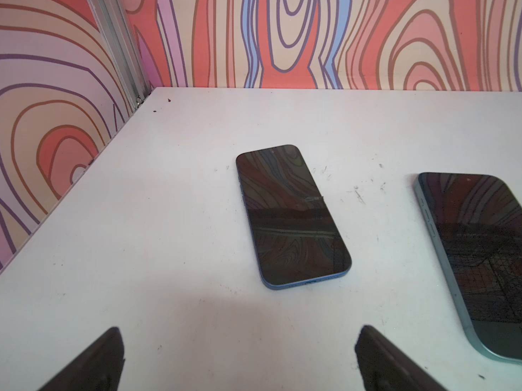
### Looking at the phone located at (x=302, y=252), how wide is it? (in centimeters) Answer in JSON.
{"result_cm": 7.0}

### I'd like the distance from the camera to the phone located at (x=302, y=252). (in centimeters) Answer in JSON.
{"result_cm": 18.9}

